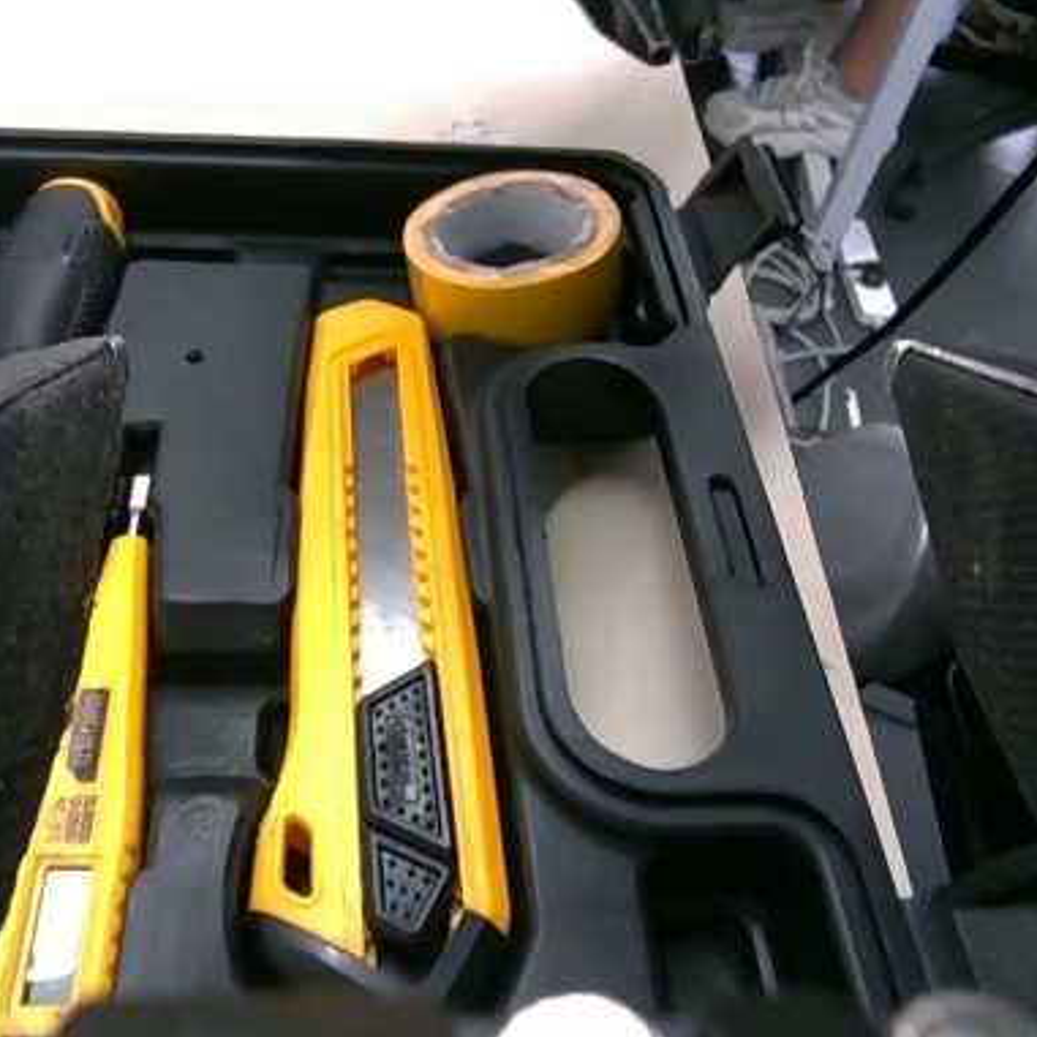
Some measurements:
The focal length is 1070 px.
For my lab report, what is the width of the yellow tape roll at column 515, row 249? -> 0.044 metres.
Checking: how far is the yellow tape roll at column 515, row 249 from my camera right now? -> 0.232 metres.
